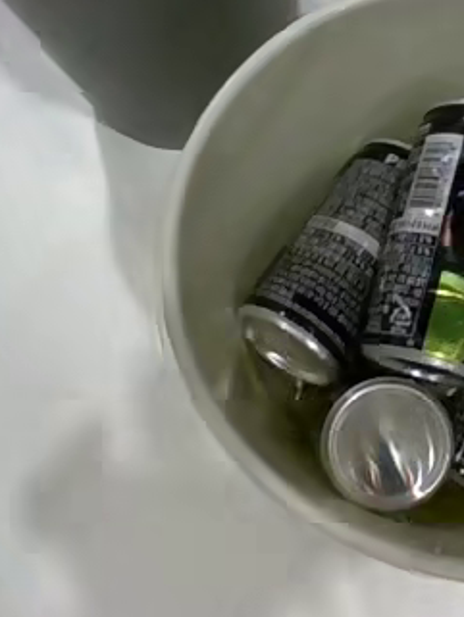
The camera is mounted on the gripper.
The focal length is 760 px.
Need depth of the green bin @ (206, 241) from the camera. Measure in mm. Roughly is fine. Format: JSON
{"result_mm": 285}
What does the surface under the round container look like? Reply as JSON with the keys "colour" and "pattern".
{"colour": "white", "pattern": "plain"}
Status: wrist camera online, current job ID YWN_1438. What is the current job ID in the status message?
YWN_1438
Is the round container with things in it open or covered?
Open
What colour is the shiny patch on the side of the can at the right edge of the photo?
Bright green
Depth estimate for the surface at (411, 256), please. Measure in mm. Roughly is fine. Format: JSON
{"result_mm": 281}
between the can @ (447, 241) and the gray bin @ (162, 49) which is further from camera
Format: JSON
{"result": "gray bin"}
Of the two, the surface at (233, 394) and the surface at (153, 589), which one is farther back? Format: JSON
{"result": "surface at (153, 589)"}
